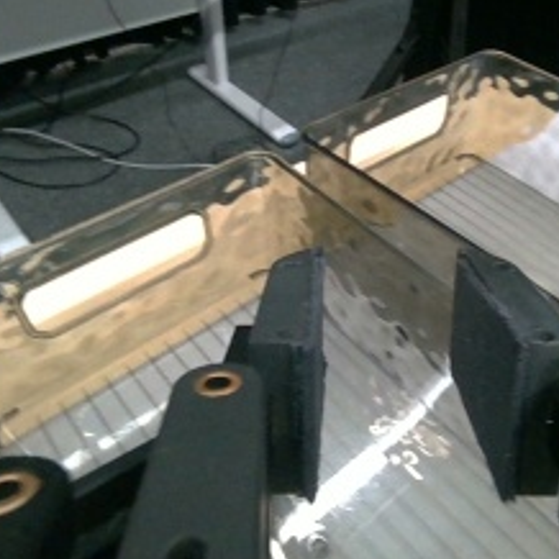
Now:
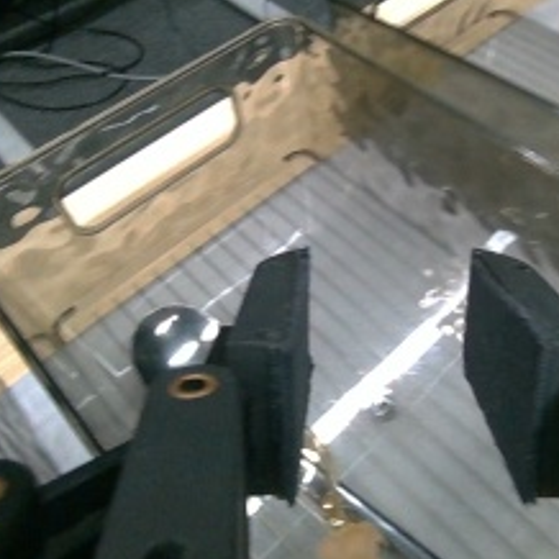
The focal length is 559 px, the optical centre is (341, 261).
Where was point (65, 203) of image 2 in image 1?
[26, 306]
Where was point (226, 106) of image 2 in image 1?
[199, 224]
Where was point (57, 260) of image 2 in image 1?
[7, 360]
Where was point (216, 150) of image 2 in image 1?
[184, 264]
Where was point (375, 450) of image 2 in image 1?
out of view
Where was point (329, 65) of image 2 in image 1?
[297, 196]
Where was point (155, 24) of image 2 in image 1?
[154, 117]
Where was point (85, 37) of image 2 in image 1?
[85, 122]
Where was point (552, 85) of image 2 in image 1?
[510, 228]
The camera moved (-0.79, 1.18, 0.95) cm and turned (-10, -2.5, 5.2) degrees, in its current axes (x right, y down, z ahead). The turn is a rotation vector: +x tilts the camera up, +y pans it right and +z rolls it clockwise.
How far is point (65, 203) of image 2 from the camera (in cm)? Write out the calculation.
Same point in image 1: (26, 306)
Lens distortion: small
Corrected for the turn = (26, 306) rotated by (10, 2.5, -5.2) degrees = (59, 235)
Disparity in y = 235 - 203 = 32 px
Pixels from centre = 235 - 261 = -26 px
Depth = (focal length * move down - pixels from centre * move ahead) / disparity = (559 * 1.18 - (-26) * 0.95) / 32 = (659.62 - (-24.7)) / 32 = 684.32 / 32 = 21.4 cm
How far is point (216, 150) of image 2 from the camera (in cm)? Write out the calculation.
Same point in image 1: (184, 264)
Lens distortion: small
Corrected for the turn = (184, 264) rotated by (10, 2.5, -5.2) degrees = (205, 179)
Disparity in y = 179 - 150 = 29 px
Pixels from centre = 179 - 261 = -82 px
Depth = (focal length * move down - pixels from centre * move ahead) / disparity = (559 * 1.18 - (-82) * 0.95) / 29 = (659.62 - (-77.9)) / 29 = 737.52 / 29 = 25.4 cm
